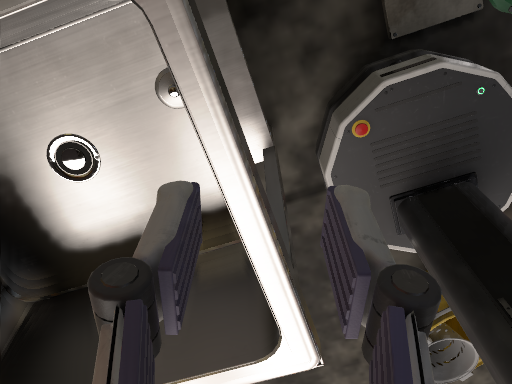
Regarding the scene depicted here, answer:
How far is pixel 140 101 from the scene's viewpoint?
0.691 m

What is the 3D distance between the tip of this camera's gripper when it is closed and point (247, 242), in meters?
0.350

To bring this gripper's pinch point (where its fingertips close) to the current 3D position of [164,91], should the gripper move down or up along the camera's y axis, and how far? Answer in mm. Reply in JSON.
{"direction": "up", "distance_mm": 175}

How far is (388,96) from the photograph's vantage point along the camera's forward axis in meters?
1.063

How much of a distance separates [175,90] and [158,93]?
0.039 m

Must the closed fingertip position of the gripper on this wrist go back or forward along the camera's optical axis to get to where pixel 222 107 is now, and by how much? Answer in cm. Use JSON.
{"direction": "forward", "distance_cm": 27.3}

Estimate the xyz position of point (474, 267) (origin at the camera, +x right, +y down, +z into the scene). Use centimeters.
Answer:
(45.5, 15.7, 88.3)

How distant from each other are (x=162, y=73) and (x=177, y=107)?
58 mm

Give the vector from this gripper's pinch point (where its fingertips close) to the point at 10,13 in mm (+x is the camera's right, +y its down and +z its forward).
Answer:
(-216, -170, 235)

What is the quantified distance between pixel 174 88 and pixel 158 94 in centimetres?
3.9

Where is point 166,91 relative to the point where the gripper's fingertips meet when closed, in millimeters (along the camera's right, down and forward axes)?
(-145, -175, 541)

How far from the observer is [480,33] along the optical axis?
124.0 cm

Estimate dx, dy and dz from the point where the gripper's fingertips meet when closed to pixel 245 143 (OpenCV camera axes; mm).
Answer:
(-13, -67, 324)

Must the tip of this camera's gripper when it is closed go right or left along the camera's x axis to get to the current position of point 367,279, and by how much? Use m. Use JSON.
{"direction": "right", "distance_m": 0.025}

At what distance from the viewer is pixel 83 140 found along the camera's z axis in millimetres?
718

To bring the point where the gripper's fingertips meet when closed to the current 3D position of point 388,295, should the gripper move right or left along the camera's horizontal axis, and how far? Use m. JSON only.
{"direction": "right", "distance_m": 0.028}

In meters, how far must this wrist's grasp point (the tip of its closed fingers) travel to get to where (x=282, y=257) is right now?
0.364

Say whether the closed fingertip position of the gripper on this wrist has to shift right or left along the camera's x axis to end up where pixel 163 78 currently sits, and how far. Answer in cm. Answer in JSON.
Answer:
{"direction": "left", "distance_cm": 14.8}

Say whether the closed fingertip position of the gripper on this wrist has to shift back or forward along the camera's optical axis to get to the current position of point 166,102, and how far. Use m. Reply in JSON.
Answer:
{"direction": "forward", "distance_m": 0.550}

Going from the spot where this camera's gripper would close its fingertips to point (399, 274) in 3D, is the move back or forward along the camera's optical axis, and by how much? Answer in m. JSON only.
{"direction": "back", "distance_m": 0.034}
